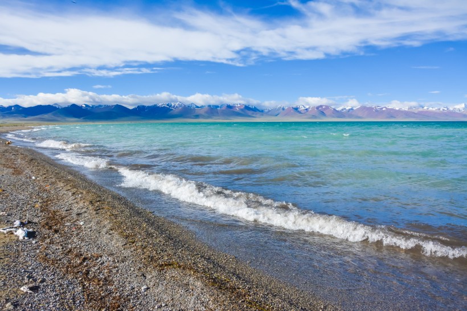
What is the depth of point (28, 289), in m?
4.250
